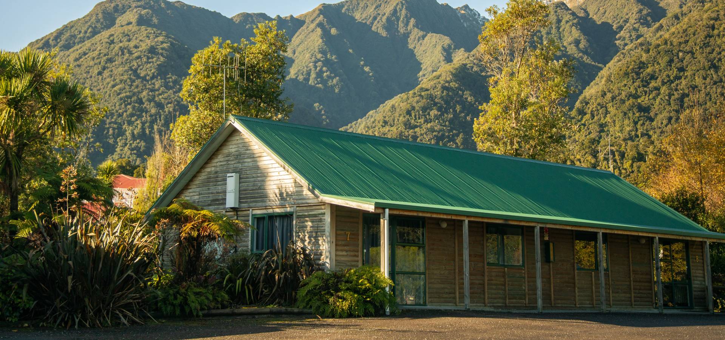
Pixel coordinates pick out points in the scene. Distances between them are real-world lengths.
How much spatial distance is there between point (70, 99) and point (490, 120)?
82.9ft

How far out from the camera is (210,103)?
34.2 m

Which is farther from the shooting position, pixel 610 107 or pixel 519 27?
pixel 610 107

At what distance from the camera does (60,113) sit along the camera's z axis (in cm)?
1709

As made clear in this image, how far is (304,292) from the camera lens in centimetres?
1408

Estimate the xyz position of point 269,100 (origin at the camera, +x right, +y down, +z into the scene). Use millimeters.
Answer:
(-4638, -3439, 35250)

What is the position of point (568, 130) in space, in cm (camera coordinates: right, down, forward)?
(1133, -215, 3900)

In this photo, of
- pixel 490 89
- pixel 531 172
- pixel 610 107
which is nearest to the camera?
pixel 531 172

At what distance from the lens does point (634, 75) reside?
67625 millimetres

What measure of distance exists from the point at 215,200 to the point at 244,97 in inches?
635

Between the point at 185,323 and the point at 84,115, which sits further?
the point at 84,115

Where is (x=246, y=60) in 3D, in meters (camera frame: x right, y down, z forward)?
(-5.31, -5.00, 32.38)

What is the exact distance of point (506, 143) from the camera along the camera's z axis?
3759 centimetres

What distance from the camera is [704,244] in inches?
885

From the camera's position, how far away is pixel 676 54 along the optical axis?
66.6 m

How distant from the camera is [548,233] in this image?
2020 centimetres

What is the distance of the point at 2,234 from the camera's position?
1520 cm

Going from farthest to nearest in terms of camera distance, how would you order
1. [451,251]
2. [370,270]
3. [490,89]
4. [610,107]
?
[610,107] > [490,89] > [451,251] > [370,270]

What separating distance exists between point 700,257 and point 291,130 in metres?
14.5

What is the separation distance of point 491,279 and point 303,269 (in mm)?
5745

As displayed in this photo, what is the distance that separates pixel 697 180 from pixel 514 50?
12.4 meters

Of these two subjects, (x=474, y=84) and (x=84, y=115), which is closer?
(x=84, y=115)

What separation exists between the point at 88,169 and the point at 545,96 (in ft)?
80.6
